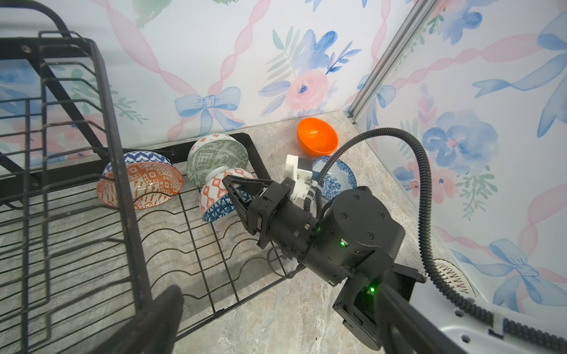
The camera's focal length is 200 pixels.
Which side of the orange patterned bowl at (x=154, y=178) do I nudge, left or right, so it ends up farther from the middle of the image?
right
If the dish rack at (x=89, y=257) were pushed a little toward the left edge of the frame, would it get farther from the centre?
yes
